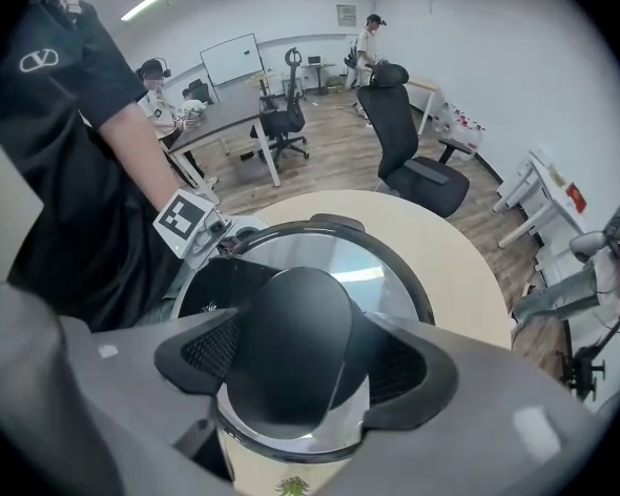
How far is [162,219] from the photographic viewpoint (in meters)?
0.174

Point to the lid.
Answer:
(381, 262)

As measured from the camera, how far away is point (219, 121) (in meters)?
0.953

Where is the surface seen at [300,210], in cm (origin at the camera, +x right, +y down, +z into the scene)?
(-3.1, -11.6, 48.1)

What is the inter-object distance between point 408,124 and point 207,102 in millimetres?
2582

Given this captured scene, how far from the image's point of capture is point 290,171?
5.628 ft

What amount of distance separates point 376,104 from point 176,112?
2059 millimetres

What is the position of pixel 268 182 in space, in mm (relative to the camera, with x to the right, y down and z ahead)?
(-472, -751, 1684)

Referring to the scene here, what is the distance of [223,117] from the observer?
99.0 centimetres

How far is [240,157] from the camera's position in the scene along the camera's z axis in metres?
1.965

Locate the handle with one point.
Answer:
[293,344]

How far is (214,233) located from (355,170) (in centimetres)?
173.8

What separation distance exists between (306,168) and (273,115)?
26.91 inches

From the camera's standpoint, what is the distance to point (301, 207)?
0.486m

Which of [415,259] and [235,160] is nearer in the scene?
[415,259]

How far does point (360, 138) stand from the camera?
1.890m

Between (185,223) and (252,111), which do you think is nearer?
(185,223)

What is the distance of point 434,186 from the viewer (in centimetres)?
84.0

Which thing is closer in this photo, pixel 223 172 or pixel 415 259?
pixel 415 259
